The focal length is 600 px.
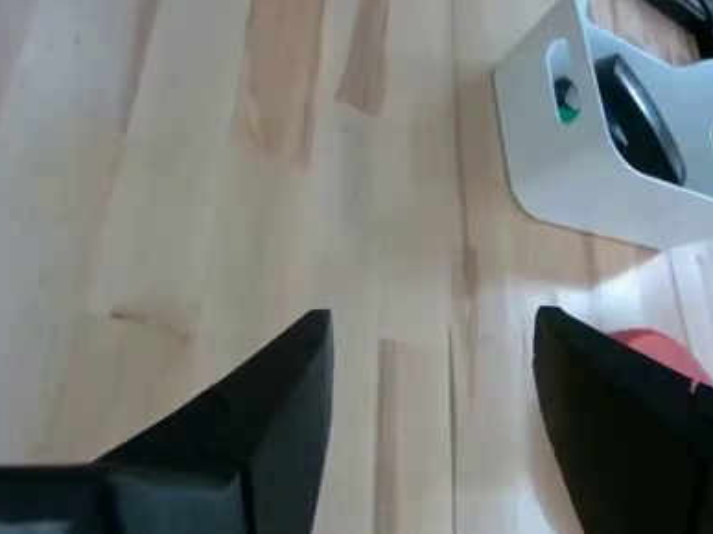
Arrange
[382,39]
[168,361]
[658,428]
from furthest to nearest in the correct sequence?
[382,39] > [168,361] > [658,428]

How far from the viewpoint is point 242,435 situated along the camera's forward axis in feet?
0.22

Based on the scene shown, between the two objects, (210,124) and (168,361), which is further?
(210,124)

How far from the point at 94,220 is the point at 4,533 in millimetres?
226

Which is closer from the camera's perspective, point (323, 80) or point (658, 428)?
point (658, 428)

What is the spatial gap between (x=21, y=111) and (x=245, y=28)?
122mm

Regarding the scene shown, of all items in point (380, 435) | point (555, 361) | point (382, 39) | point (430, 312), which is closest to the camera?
point (555, 361)

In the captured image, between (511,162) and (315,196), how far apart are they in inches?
5.77

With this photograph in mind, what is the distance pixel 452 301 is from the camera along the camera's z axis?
329mm

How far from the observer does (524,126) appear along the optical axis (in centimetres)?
37.4

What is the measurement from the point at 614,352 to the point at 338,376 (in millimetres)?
199

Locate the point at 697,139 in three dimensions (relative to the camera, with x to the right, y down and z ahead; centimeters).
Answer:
(26.8, -10.0, 45.2)

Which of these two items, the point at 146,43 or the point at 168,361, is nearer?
the point at 168,361

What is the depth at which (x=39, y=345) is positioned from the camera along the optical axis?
0.728 ft

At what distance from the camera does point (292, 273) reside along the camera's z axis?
0.28 m

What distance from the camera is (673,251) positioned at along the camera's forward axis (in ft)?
1.53

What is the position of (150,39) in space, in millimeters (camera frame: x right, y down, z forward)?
(-97, -107, 282)

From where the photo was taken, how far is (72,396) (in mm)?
222

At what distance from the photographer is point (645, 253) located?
44.4cm

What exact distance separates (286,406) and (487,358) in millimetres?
269

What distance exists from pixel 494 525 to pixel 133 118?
256 millimetres

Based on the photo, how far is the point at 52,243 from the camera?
0.768 ft

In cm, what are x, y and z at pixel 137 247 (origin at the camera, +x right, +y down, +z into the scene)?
(-8.9, -0.8, 25.1)
